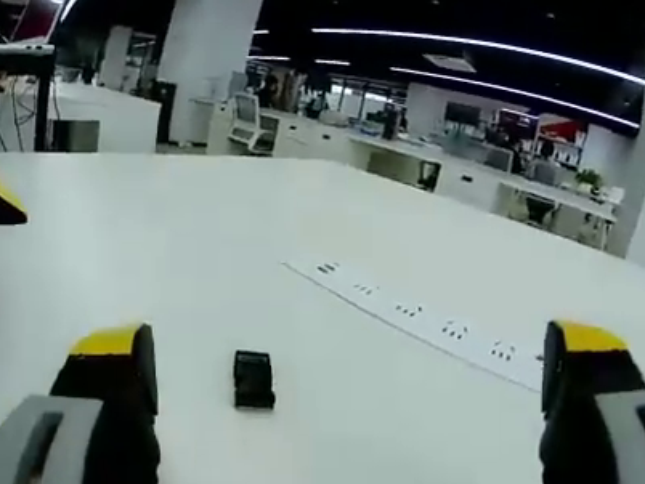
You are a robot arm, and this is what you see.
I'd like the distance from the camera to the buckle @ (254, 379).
17.0cm from the camera.

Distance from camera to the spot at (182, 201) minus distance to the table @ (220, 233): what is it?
6.0cm, approximately.

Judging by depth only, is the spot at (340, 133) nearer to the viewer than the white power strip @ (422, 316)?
no

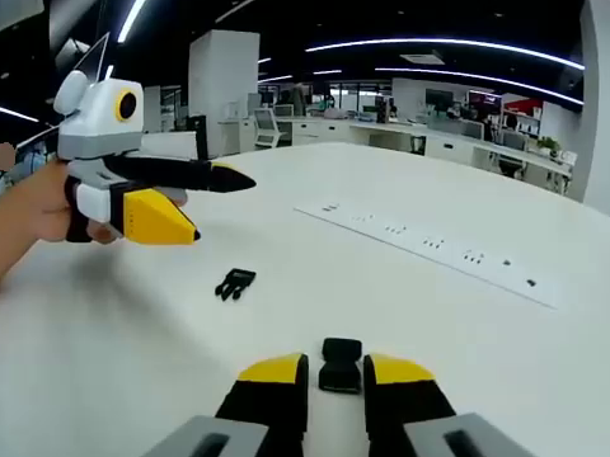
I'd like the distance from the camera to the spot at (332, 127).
274.2cm from the camera.

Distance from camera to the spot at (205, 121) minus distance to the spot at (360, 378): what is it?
418.5cm, approximately.

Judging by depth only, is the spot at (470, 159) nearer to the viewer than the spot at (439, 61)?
yes

